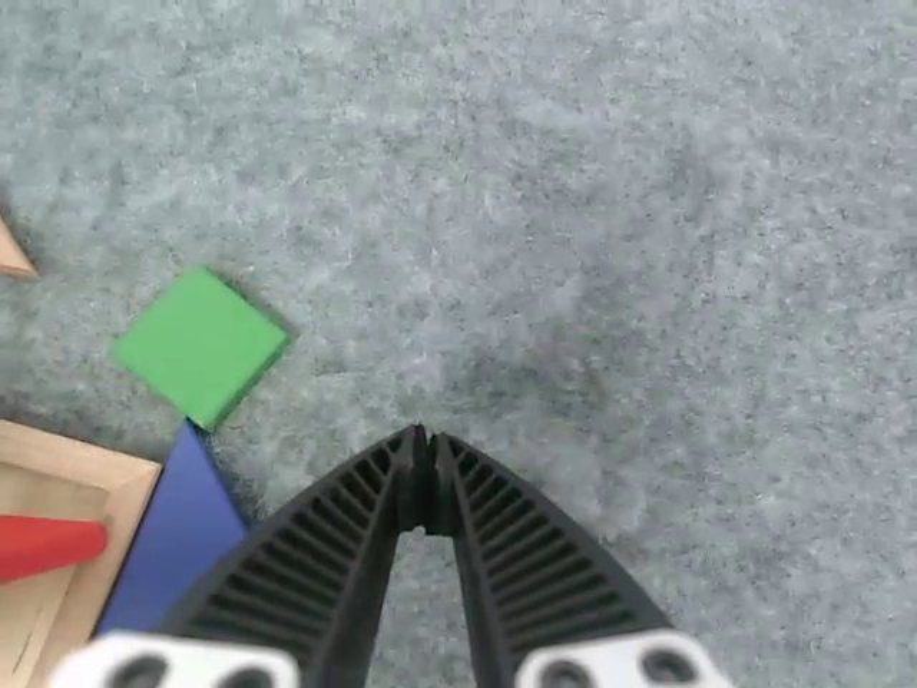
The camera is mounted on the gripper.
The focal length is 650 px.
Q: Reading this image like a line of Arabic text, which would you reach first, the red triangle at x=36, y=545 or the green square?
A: the green square
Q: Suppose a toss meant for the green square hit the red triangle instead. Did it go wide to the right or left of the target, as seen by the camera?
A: left
